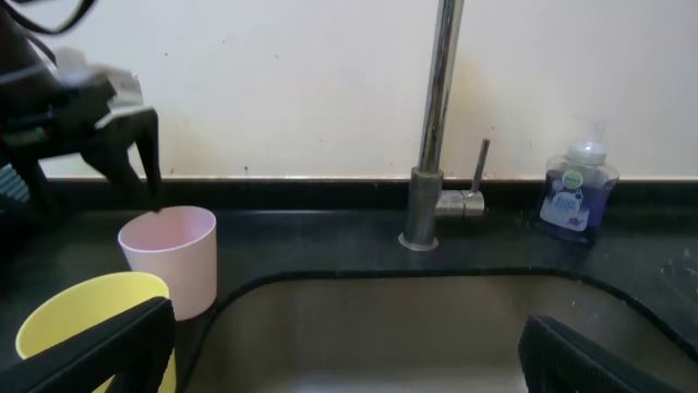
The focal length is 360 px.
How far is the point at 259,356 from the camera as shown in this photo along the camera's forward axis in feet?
0.981

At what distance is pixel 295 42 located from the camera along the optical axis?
0.372 metres

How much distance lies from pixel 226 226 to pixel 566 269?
36.2cm

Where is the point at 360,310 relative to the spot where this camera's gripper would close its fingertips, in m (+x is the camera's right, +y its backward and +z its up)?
(0.010, -0.237, -0.074)

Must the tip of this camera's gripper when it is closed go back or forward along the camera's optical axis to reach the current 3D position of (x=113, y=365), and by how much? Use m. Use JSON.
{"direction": "back", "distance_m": 0.025}

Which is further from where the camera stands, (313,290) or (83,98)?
(313,290)

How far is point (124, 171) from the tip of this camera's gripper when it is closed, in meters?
0.221

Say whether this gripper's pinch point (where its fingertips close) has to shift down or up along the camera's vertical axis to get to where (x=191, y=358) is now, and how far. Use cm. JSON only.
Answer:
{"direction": "down", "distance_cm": 8.2}

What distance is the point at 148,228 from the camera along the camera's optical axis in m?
0.300

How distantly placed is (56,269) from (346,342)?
0.923 feet

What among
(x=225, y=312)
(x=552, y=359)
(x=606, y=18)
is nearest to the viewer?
(x=552, y=359)

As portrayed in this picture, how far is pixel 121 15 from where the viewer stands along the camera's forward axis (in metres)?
0.352

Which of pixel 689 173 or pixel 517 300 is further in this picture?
pixel 689 173

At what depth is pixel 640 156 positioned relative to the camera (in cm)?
45.2

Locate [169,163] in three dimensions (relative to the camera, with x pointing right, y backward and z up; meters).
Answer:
(-0.212, -0.418, 0.044)

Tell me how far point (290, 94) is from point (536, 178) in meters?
0.323

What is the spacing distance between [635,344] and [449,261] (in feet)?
0.558

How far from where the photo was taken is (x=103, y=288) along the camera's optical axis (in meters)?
0.236

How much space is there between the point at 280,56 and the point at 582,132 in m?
0.373

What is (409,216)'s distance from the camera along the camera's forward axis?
0.374 m

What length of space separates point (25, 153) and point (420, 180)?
304 millimetres

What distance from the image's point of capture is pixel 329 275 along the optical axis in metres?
0.335

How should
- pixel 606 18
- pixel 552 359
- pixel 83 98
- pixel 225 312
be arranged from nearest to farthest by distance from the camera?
pixel 552 359 < pixel 83 98 < pixel 225 312 < pixel 606 18

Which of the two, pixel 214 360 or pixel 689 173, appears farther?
pixel 689 173

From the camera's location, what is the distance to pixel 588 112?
16.80 inches

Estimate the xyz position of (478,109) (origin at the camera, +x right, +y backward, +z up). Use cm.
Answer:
(15.2, -41.9, 10.7)

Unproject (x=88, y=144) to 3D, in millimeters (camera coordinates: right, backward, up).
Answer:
(-165, -224, 36)
